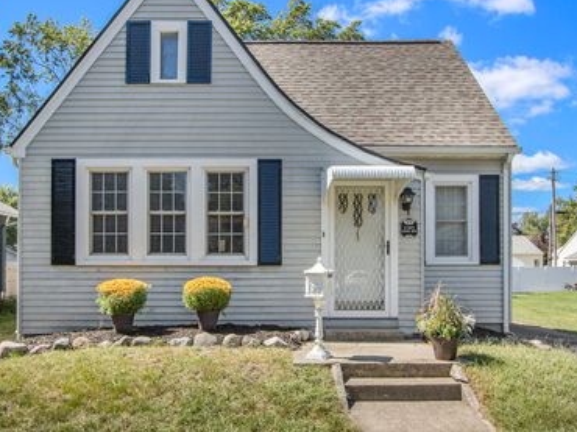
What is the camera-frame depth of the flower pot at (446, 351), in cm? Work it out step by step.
Edge pixels: (430, 341), (458, 341)
Actual size across the line of sight ≈ 36.1 cm
Apparent size = 458 − 430 = 28 px
Focal length ≈ 700 px
Depth = focal length × actual size ÷ apparent size = 700 × 36.1 ÷ 28 = 902.5 cm
